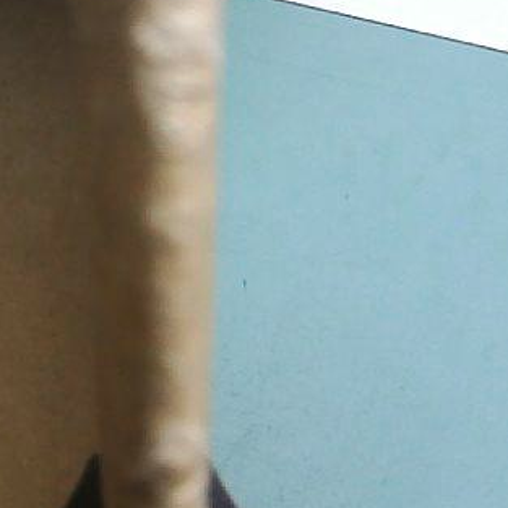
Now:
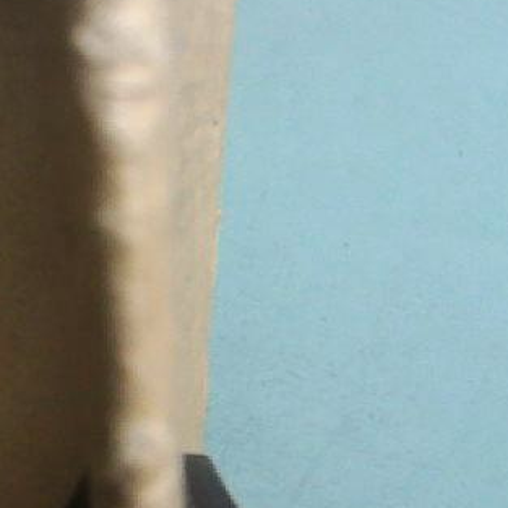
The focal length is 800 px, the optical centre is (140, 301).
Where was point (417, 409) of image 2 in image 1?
[312, 420]
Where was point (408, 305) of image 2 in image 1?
[301, 329]
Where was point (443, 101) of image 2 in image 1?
[331, 152]
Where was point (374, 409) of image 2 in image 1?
[271, 422]
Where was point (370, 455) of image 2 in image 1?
[268, 462]
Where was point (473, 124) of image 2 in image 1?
[358, 169]
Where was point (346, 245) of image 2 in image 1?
[244, 281]
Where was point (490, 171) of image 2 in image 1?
[376, 208]
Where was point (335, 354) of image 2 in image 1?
[235, 375]
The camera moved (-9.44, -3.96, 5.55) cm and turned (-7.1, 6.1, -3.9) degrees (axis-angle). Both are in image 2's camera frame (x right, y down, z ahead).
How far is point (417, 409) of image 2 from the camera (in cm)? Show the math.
Match in image 1: (312, 420)
Lens distortion: small
Corrected for the turn = (312, 420) rotated by (7.1, -6.1, 3.9) degrees = (218, 327)
Shift in x = 218 - 417 = -199 px
Pixels from centre = 218 - 140 = 78 px
Depth = (focal length * move right - pixels from centre * move ahead) / shift = (800 * (-9.44) - 78 * 5.55) / (-199) = (-7552 - 432.9) / (-199) = -7984.9 / (-199) = 40.1 cm
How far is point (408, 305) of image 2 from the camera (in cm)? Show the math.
Match in image 1: (301, 329)
Lens distortion: small
Corrected for the turn = (301, 329) rotated by (7.1, -6.1, 3.9) degrees = (215, 238)
Shift in x = 215 - 408 = -193 px
Pixels from centre = 215 - 140 = 75 px
Depth = (focal length * move right - pixels from centre * move ahead) / shift = (800 * (-9.44) - 75 * 5.55) / (-193) = (-7552 - 416.25) / (-193) = -7968.25 / (-193) = 41.3 cm
